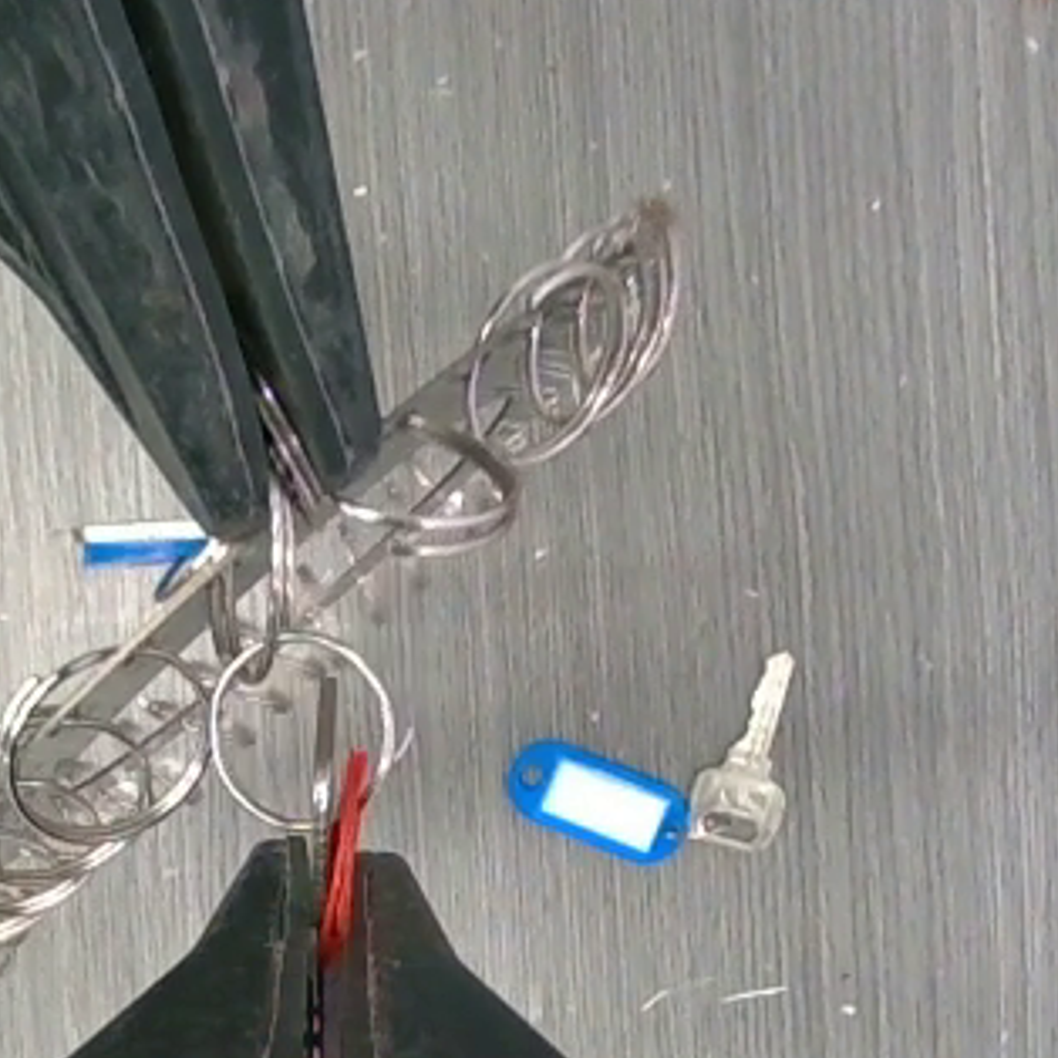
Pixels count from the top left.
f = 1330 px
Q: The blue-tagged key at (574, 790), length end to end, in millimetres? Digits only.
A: 48
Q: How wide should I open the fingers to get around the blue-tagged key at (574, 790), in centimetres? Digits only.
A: 2.2
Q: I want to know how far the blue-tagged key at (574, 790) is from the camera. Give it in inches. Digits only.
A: 13.7
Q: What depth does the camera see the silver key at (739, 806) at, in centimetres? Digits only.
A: 34.8
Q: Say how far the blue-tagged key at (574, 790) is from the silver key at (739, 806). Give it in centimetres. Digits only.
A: 4.4
